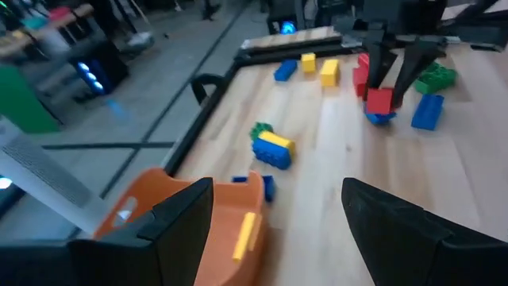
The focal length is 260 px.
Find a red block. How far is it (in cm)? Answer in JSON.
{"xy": [379, 100], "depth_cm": 33.0}
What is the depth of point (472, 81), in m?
0.443
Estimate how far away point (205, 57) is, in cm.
316.1
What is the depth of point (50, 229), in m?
1.730
